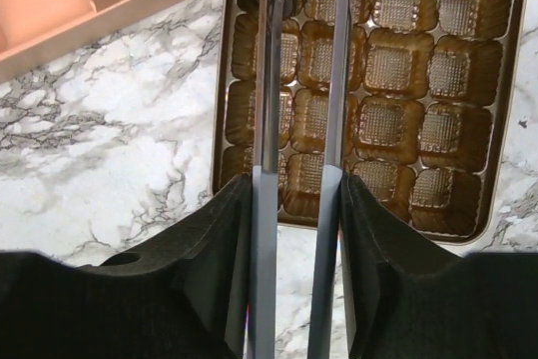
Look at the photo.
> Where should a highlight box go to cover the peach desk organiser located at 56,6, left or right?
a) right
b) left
b)
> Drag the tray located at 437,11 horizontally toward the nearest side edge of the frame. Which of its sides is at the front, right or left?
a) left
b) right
b)
